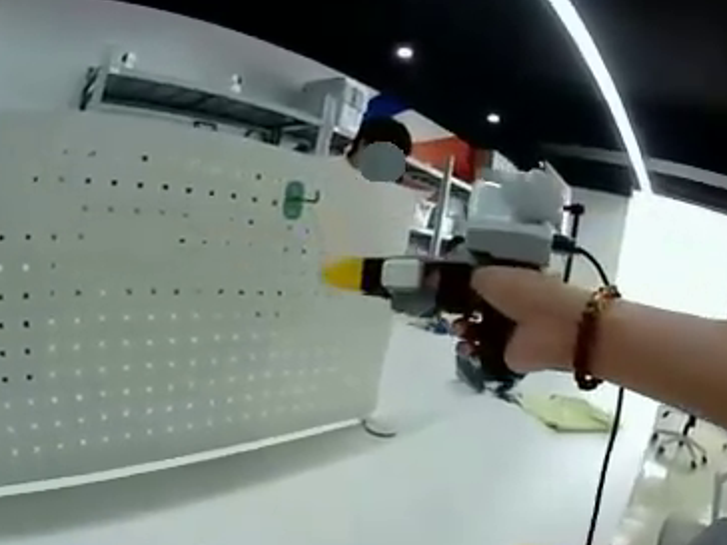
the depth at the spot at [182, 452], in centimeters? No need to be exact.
roughly 42 cm
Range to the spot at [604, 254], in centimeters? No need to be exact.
roughly 514 cm
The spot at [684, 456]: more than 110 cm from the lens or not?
yes
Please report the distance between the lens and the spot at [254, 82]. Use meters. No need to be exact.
roughly 3.05 m
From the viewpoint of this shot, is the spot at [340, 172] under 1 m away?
yes
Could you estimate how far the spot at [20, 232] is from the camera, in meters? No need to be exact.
roughly 0.28 m
